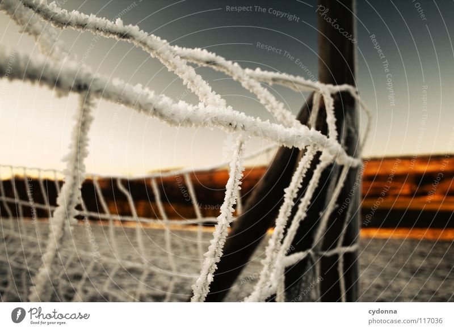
[INFO] the vertical rope at [64, 199] width: 1.0 cm
[INFO] the vertical rope at [64, 199] depth estimate: 19.4 cm
